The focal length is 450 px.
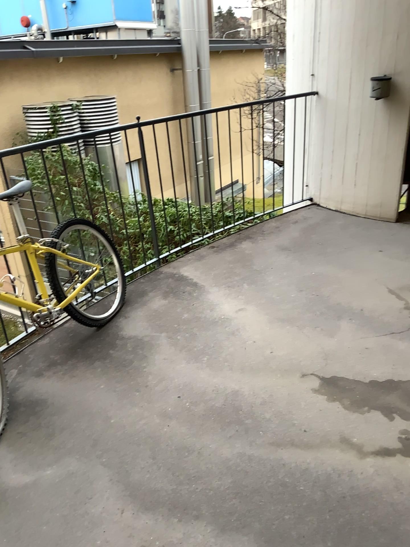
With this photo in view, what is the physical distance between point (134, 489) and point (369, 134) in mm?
3277

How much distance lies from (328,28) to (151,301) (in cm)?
273

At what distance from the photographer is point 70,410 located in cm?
199

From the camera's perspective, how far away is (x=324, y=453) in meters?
1.72

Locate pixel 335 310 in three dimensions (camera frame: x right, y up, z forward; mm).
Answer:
(771, -248, 2664)

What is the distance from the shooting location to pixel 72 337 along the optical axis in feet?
8.25

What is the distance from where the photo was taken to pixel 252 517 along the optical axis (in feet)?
4.90

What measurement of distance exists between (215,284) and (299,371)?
1023 millimetres

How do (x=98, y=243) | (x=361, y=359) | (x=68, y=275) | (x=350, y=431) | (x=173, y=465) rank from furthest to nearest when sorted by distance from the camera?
(x=98, y=243), (x=68, y=275), (x=361, y=359), (x=350, y=431), (x=173, y=465)

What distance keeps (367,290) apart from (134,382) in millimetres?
1577

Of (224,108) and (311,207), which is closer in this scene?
(224,108)

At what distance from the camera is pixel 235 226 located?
394 cm

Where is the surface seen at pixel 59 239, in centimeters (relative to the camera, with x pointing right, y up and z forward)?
(-79, 15, 248)

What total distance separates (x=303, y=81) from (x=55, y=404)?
11.6ft

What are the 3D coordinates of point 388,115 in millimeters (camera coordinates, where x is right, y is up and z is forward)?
(1467, 1209, 3605)

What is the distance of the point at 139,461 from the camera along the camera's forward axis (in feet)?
5.64

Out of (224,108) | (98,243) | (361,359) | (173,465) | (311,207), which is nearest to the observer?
(173,465)

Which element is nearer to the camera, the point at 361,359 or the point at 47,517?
the point at 47,517

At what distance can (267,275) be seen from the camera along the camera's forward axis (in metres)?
3.12

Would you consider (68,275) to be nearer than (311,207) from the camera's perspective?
Yes

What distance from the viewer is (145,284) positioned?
10.0 feet

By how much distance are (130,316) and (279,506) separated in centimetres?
146

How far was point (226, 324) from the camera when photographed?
8.46 feet
